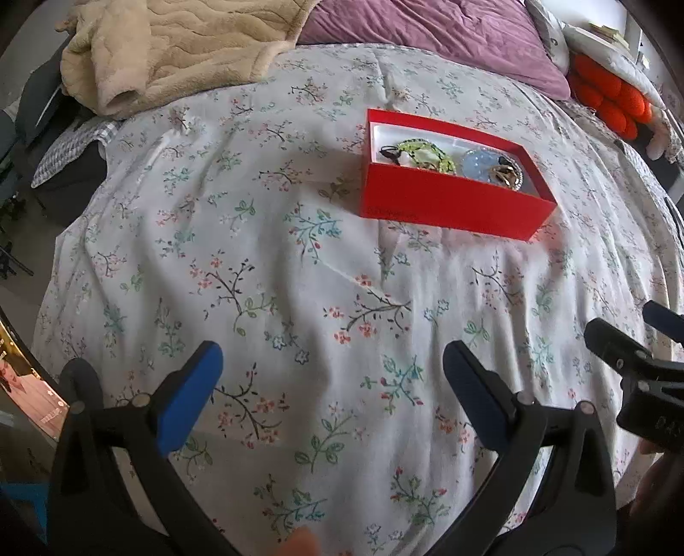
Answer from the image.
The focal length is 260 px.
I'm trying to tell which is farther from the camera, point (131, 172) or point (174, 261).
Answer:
Point (131, 172)
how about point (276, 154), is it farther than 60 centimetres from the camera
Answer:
Nope
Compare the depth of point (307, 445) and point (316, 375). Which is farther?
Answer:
Point (316, 375)
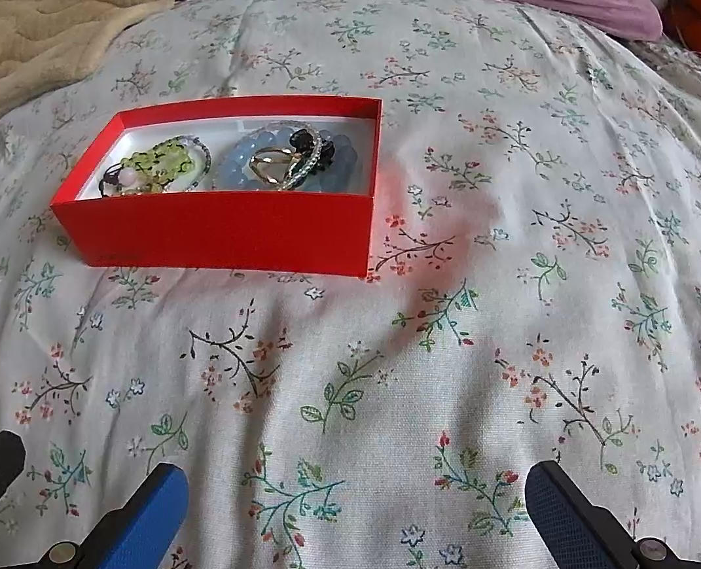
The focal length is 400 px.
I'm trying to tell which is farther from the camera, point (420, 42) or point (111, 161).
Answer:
Point (420, 42)
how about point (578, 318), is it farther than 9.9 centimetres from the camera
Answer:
Yep
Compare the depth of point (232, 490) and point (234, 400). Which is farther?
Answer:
Point (234, 400)
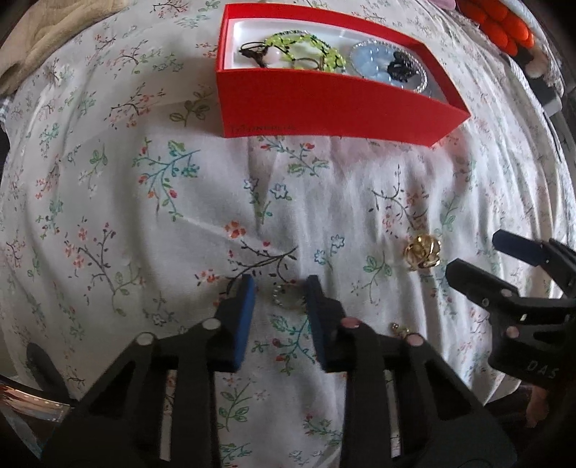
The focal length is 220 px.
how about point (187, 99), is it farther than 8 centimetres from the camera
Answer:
Yep
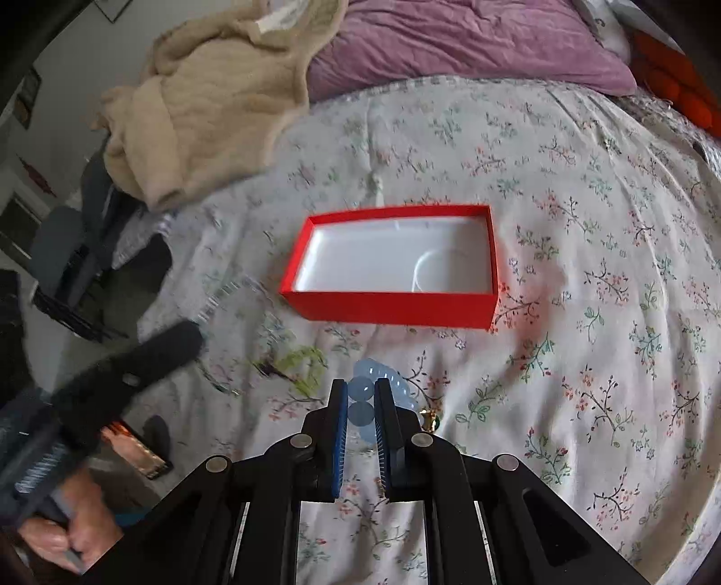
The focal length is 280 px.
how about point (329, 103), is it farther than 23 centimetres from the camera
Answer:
Yep
